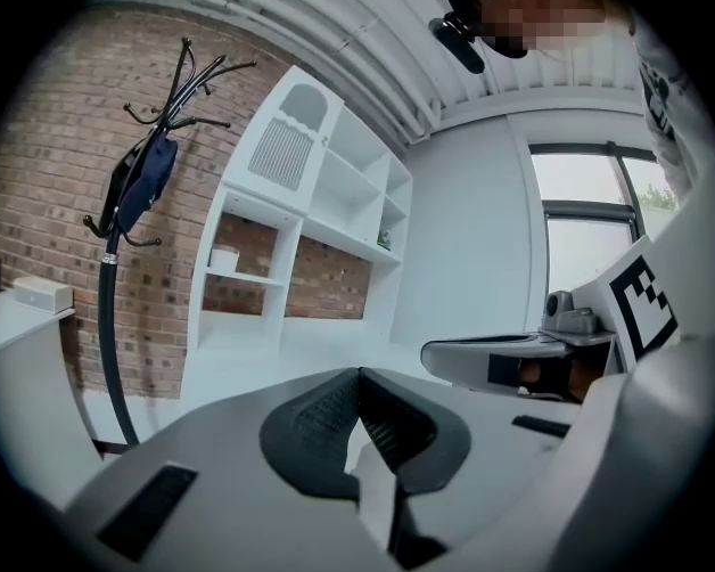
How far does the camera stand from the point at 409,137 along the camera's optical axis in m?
1.297

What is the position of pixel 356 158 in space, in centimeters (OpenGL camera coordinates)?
(-0.4, 84.0, -99.0)

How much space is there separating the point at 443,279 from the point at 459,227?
1.353ft

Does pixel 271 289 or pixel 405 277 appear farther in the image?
pixel 405 277

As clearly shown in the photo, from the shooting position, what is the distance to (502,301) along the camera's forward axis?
0.889 m

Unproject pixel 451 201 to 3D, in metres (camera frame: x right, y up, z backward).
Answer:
(0.746, 0.674, -1.192)

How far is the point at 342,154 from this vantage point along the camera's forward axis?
0.949 meters

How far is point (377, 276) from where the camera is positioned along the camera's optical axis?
1219mm

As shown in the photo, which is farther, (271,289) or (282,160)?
(271,289)

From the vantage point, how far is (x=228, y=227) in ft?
2.129

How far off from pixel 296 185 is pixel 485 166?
4.737ft

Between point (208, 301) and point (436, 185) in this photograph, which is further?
point (436, 185)

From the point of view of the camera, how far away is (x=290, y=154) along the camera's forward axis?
508 millimetres

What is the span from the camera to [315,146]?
562 millimetres

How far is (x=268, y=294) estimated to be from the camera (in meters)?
0.693

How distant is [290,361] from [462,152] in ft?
6.345

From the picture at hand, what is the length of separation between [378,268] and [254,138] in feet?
3.313
